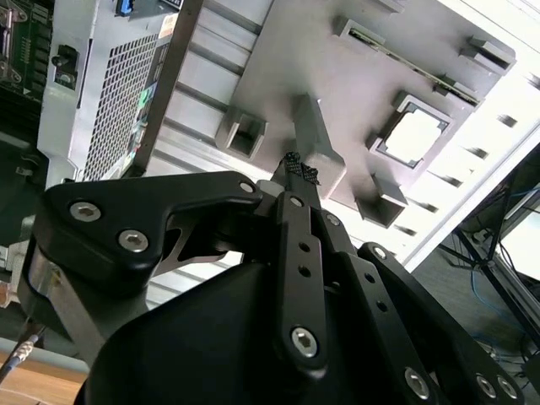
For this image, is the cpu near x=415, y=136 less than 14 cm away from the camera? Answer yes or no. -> No.
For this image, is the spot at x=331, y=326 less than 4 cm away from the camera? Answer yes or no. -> No.
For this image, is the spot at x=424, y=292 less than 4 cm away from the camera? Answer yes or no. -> No.
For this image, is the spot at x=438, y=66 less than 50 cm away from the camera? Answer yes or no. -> Yes.
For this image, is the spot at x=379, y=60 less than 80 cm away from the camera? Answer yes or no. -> Yes.
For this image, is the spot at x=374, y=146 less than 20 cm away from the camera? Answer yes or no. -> No.
